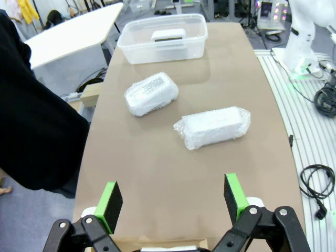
The camera is separated from the point at 129,149 by 52.1 cm.
In the real scene, the point at 199,97 and the bare white unwrapped clock located at 168,35 are separated by 29.2 cm, point to point.
The distance between the camera and the point at 199,97 comes out to 58.0 cm.
The 3D distance between the point at 129,149 and the point at 159,48 comes to 36.3 cm.
As the crow flies, the point at 278,182 to the point at 53,106 is 73.2 cm.
The estimated depth of the bare white unwrapped clock located at 168,35 from the camera is 67.1 cm.
